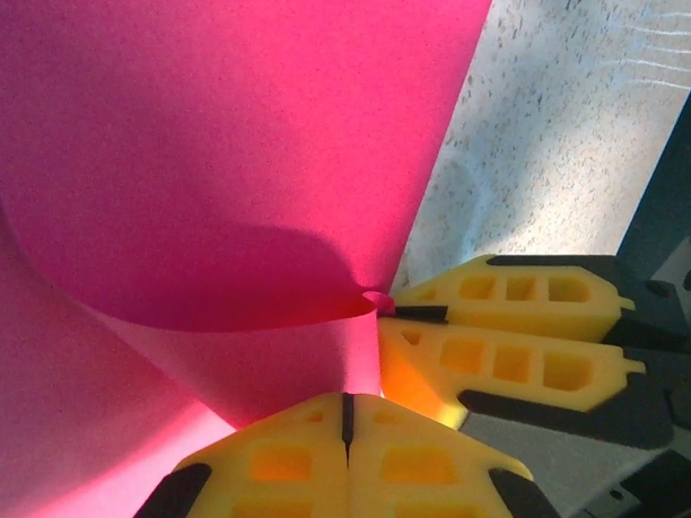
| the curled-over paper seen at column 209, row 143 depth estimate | 7 cm. |
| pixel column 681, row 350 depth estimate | 11 cm. |
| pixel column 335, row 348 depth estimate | 9 cm. |
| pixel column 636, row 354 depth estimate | 10 cm. |
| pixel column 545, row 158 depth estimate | 19 cm. |
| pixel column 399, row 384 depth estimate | 12 cm. |
